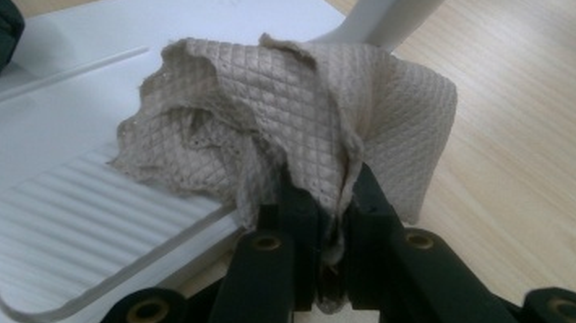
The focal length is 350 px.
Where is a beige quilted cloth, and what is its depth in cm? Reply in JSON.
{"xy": [317, 107], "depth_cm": 7.9}
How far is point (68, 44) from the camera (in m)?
0.135
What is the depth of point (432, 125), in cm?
8.9
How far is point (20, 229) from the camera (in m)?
0.089
